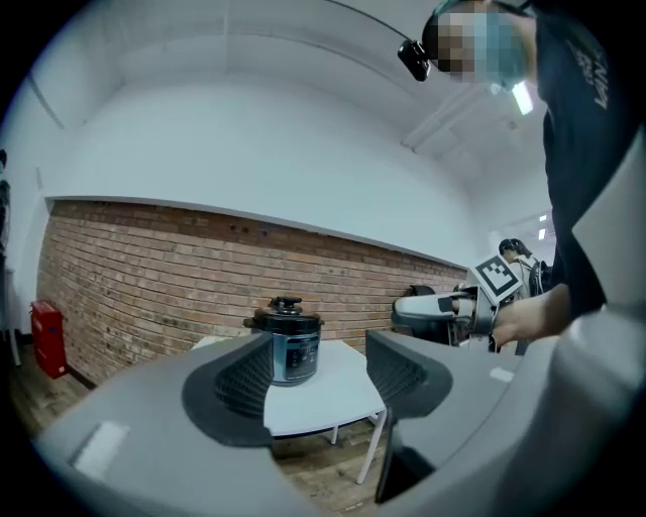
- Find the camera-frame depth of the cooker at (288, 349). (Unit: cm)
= 39.1
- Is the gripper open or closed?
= It is open.
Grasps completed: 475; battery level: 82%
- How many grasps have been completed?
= 475 grasps
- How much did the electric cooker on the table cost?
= The photo doesn't show its price, so I can't tell.
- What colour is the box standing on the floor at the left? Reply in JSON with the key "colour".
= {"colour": "red"}
